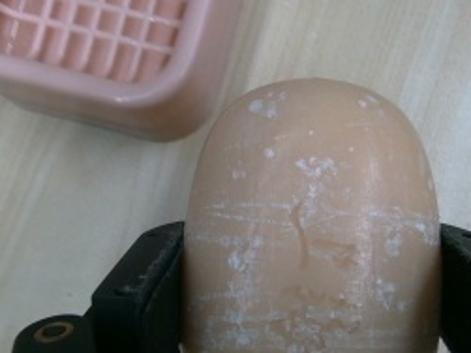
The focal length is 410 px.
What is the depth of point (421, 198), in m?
0.08
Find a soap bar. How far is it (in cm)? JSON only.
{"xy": [310, 261], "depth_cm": 7.4}
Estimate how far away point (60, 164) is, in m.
0.15
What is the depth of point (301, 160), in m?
0.08
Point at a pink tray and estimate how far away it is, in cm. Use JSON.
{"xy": [83, 57], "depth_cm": 13.8}
